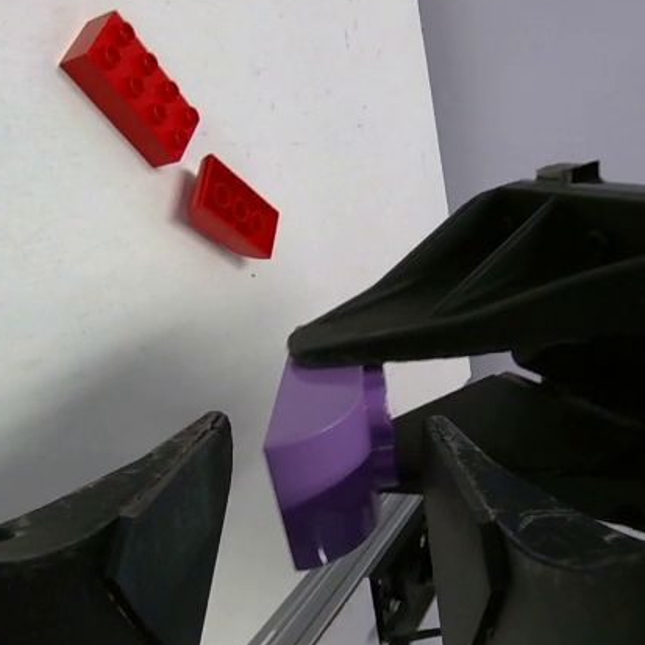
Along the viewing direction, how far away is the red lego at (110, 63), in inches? 10.5 inches
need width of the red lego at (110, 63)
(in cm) 3.4 centimetres
